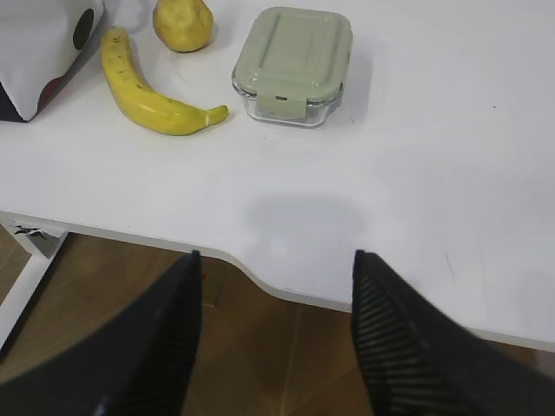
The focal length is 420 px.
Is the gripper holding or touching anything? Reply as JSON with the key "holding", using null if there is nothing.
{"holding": null}
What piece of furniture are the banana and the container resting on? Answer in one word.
Table
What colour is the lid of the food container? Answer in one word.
Green
The lunch box at (295, 61) is how far from the camera?
The distance between the lens and the lunch box at (295, 61) is 0.409 m.
I want to know how far pixel (375, 77) is from the camera.
In camera coordinates, pixel (375, 77) has a depth of 0.491 m.
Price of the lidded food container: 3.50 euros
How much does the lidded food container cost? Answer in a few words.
3.50 euros
